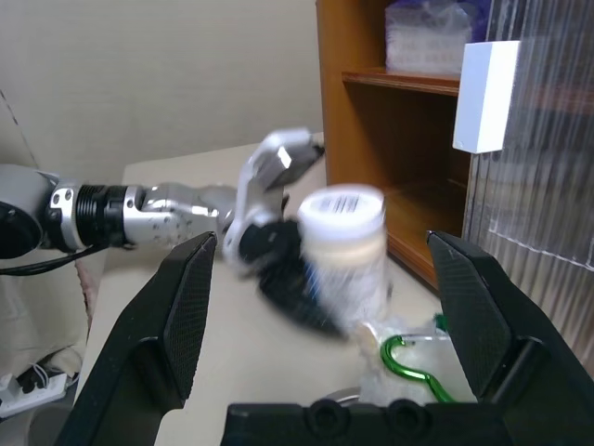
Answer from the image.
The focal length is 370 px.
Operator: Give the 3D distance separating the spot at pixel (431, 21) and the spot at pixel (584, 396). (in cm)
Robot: about 29.3cm
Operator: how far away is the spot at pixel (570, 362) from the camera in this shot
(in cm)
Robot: about 6.3cm
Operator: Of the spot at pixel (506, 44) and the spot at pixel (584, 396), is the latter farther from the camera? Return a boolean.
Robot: false
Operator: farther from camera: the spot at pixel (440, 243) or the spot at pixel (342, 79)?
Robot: the spot at pixel (342, 79)
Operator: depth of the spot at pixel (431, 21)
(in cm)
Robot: about 27.9cm
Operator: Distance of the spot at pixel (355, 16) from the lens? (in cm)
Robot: about 34.3cm
